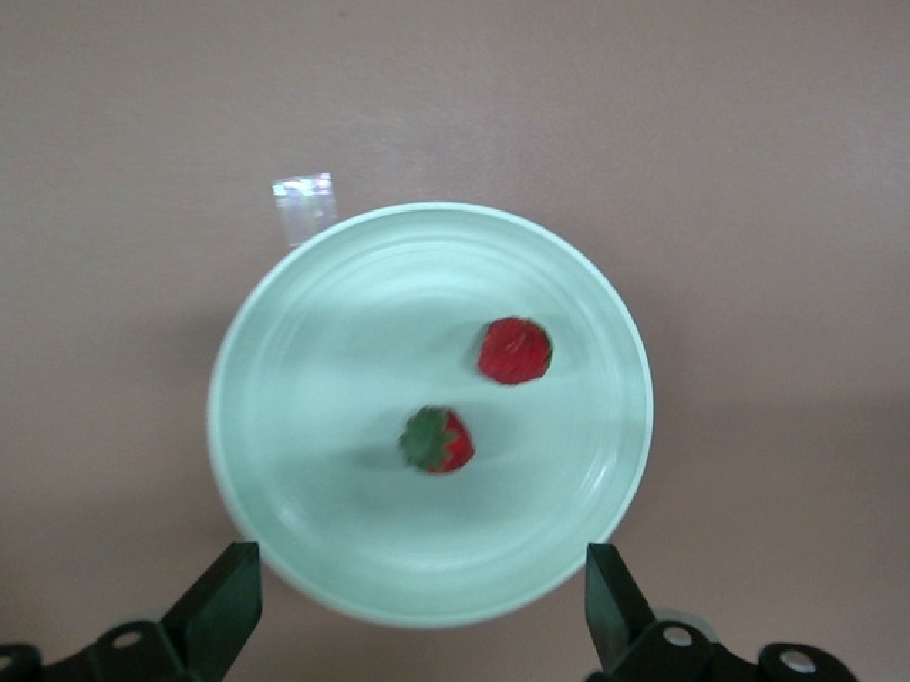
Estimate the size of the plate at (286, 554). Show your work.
Real span ≈ 19.9 cm
Edge pixels: (208, 416), (653, 416)
Span in pixels = 653 - 208 = 445 px
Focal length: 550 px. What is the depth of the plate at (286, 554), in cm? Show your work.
Distance = focal length * real span / span in pixels = 550 * 19.9 / 445 = 24.6 cm
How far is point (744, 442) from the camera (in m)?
0.29
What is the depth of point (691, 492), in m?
0.29
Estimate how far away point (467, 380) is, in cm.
26.3
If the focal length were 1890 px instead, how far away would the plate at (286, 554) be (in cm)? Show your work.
Distance = focal length * real span / span in pixels = 1890 * 19.9 / 445 = 84.5 cm
